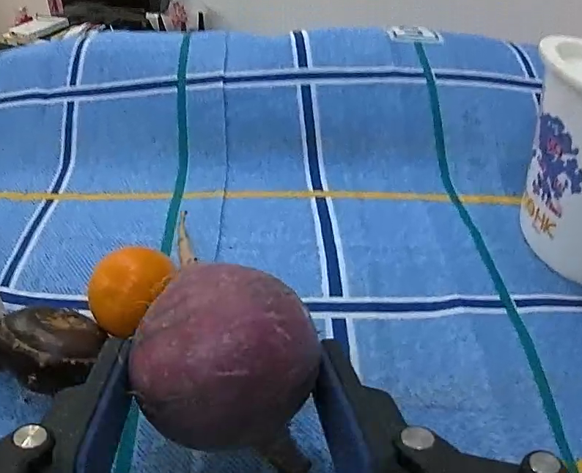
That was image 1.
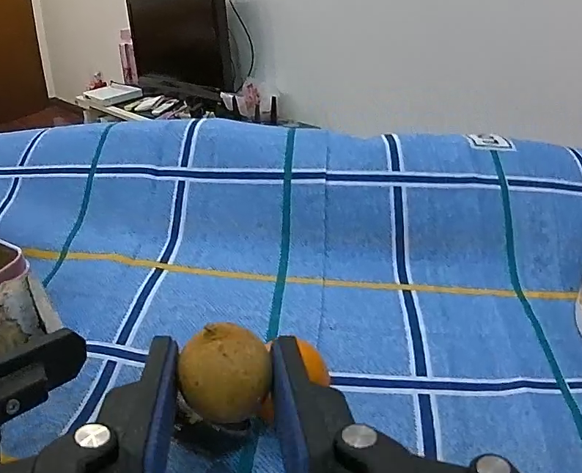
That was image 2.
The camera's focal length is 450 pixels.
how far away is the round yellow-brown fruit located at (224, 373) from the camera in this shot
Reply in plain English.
0.103 meters, roughly.

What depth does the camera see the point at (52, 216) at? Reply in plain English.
Roughly 0.316 meters from the viewpoint.

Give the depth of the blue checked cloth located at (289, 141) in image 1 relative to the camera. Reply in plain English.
It's about 0.258 meters away.

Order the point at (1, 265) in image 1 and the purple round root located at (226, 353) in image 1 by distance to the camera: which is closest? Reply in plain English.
The purple round root located at (226, 353) in image 1 is nearer.

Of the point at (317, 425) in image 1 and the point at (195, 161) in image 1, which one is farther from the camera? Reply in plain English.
That would be the point at (195, 161) in image 1.

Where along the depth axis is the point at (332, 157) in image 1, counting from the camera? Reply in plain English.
About 0.257 meters.

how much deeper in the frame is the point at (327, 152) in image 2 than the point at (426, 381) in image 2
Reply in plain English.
The point at (327, 152) in image 2 sits 0.114 meters further back.

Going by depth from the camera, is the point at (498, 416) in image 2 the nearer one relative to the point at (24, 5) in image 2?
Yep

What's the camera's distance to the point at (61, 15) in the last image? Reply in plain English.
Close to 3.074 meters.

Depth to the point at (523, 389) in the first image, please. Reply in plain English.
That's 0.145 meters.

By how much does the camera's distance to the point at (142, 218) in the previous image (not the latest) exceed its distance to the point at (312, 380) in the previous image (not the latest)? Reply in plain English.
Something like 0.122 meters.

